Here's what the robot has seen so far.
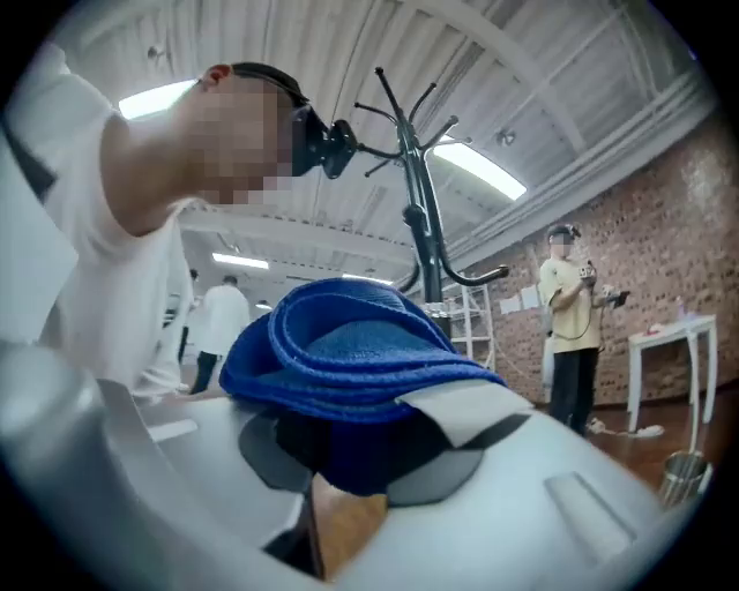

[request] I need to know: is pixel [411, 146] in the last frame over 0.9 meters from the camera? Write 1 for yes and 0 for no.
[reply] 0
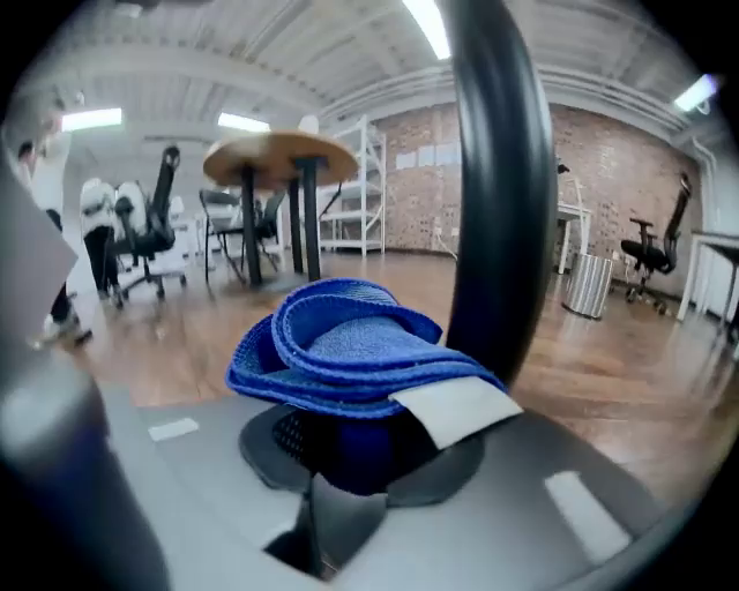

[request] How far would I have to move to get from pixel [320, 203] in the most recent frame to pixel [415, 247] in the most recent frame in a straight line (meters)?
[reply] Approx. 1.9 meters.
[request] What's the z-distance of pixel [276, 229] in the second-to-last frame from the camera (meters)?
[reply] Approx. 2.7 meters.
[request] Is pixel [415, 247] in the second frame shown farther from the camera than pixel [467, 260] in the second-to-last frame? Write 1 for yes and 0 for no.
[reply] 0
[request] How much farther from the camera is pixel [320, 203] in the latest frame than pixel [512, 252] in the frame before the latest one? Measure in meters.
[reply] 0.9 meters.
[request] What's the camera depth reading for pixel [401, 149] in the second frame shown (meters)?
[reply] Approx. 2.2 meters.
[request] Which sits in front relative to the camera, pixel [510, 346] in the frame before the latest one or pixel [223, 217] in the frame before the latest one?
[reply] Pixel [510, 346] in the frame before the latest one.
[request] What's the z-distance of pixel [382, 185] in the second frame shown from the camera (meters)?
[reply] Approx. 2.4 meters.
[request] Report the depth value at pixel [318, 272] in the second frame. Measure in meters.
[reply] Approx. 1.1 meters.
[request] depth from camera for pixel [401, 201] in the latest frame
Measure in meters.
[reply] Approx. 2.4 meters.
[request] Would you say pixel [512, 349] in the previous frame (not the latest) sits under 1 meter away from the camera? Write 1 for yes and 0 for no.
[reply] 0
